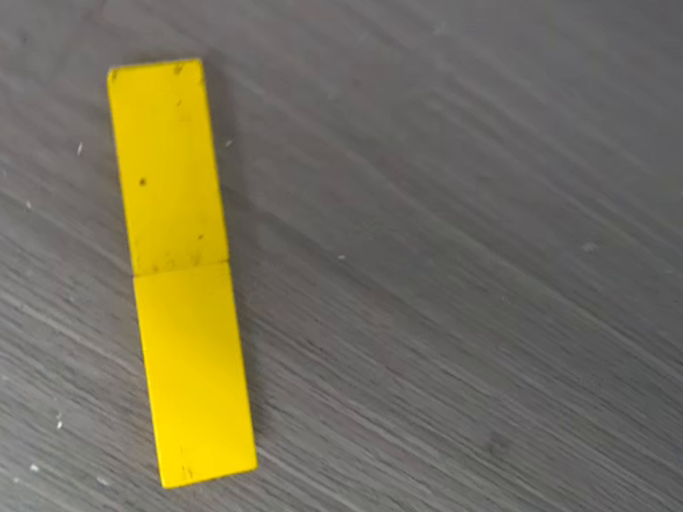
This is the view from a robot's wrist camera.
Query: Which one is farther, camera-wise: the dark grey wood-grain tabletop seen at x=579, y=279 or pixel x=265, y=326?
Result: the dark grey wood-grain tabletop seen at x=579, y=279
Query: am i right that pixel x=155, y=253 is further from camera than pixel x=501, y=458
Result: no
Query: What is the true 3D distance from the dark grey wood-grain tabletop seen at x=579, y=279 to pixel x=501, y=458?
Result: 2.6 inches
